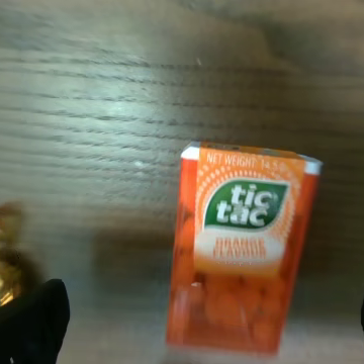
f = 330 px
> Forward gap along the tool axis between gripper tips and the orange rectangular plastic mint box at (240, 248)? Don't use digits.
six millimetres
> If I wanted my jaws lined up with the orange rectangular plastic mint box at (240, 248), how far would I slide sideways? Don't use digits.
right nine millimetres
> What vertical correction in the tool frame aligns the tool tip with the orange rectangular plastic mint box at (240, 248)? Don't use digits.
up sixteen millimetres
